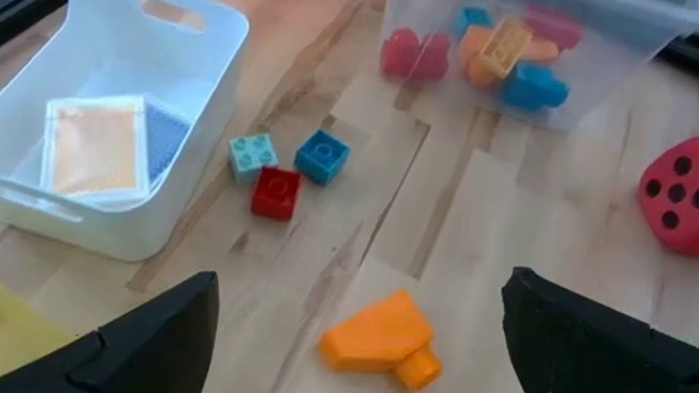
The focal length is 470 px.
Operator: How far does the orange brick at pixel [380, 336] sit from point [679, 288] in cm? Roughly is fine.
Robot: The segment joining point [679, 288] and the orange brick at pixel [380, 336] has a length of 28 cm.
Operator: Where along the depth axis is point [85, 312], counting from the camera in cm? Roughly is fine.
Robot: In camera coordinates, point [85, 312] has a depth of 29 cm.
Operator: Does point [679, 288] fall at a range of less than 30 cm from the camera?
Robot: no
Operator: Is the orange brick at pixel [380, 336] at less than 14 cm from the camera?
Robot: no
